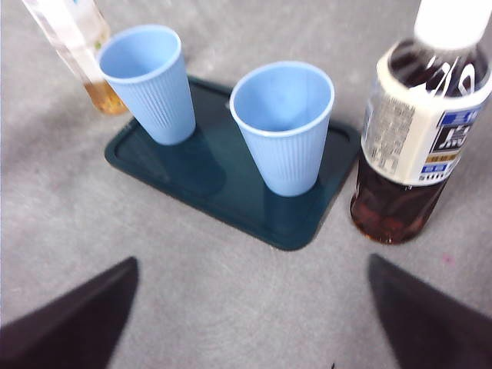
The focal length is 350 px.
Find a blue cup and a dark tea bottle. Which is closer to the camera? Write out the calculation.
Blue cup: at (141, 61), depth ≈ 37.0 cm
Dark tea bottle: at (433, 84), depth ≈ 17.2 cm
Compare the depths: 17.2 < 37.0
Answer: dark tea bottle
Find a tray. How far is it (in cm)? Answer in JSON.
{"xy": [209, 171], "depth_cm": 37.3}
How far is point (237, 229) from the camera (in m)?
0.335
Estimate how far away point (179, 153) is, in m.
0.392
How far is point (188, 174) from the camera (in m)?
0.375
